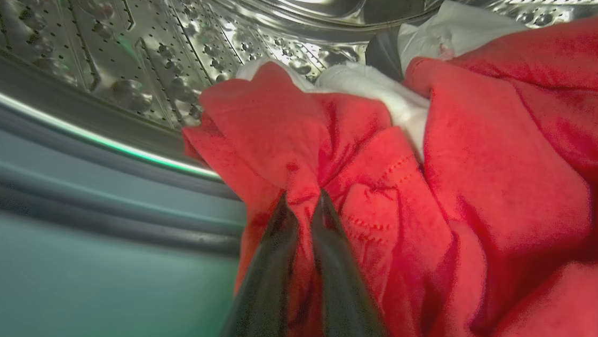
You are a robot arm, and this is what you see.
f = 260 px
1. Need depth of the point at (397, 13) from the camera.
roughly 31.3 cm
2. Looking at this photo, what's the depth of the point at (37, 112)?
roughly 9.5 cm
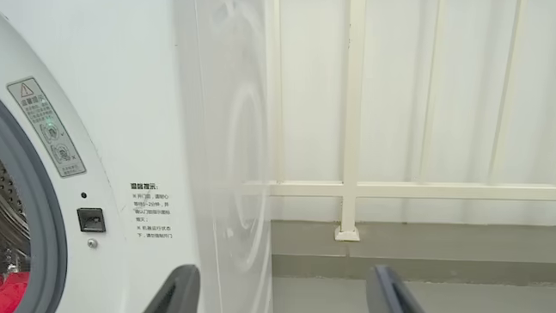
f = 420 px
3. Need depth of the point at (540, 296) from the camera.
roughly 108.8 cm
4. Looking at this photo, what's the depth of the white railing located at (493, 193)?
roughly 125.7 cm
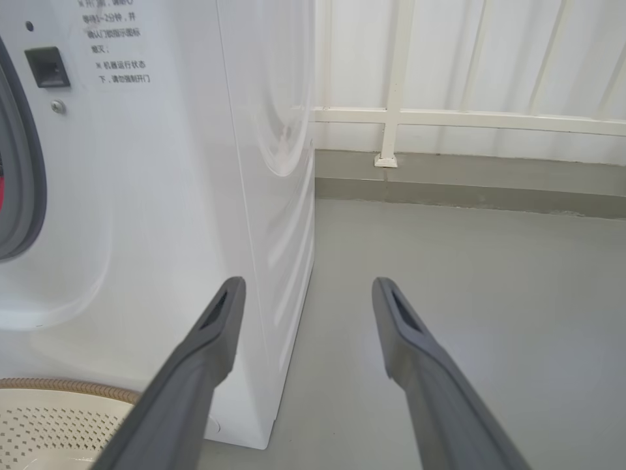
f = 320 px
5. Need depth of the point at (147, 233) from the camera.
roughly 22.2 cm
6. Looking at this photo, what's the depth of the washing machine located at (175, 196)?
roughly 20.2 cm
